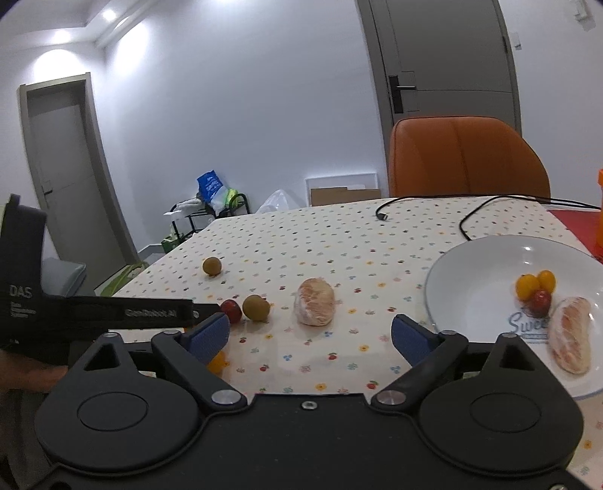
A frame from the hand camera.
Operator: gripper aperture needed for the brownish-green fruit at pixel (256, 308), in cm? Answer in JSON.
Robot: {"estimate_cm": 2.9}
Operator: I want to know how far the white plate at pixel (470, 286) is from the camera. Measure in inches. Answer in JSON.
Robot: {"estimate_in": 9.2}
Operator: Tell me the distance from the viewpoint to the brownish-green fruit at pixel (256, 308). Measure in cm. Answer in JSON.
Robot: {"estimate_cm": 27.0}
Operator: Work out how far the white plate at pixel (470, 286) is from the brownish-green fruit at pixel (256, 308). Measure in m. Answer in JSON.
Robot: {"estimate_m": 0.208}
